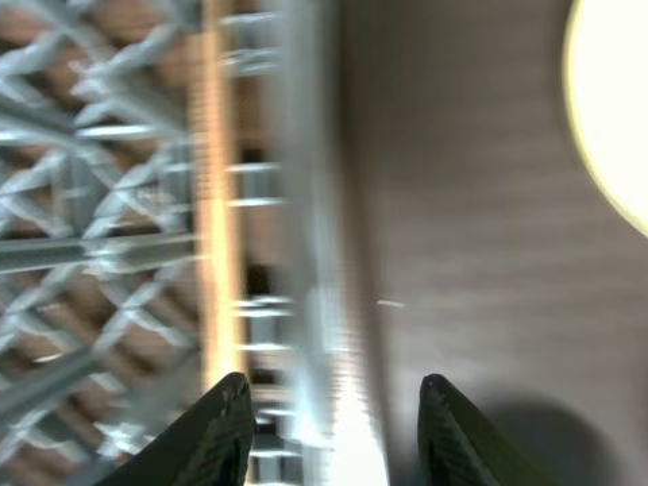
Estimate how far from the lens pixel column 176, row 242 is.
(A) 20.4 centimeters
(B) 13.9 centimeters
(A) 20.4 centimeters
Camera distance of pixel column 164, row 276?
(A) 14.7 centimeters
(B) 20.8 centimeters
(B) 20.8 centimeters
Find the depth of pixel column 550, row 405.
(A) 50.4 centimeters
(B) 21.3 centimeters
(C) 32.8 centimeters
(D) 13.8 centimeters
(B) 21.3 centimeters
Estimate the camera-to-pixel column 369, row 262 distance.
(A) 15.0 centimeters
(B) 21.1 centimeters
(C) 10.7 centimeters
(B) 21.1 centimeters
